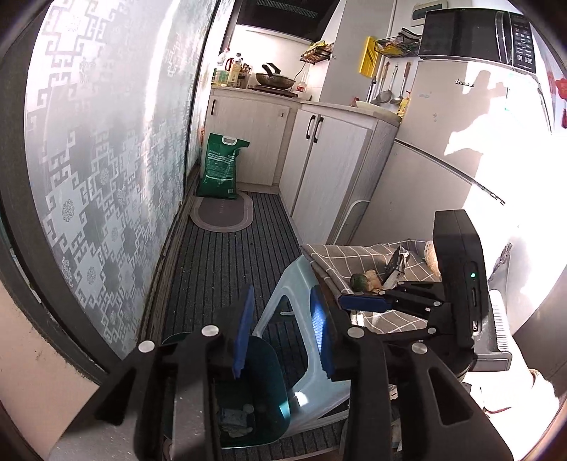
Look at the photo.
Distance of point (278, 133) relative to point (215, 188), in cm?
That's roughly 55.7 centimeters.
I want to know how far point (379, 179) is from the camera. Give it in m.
Roughly 0.662 meters.
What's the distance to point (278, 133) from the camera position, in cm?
Roughly 136.1 centimeters.
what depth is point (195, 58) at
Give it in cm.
Maybe 60.5 centimeters.
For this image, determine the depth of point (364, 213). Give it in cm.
I'd estimate 74.0 centimeters.
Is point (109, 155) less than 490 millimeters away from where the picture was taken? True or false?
true
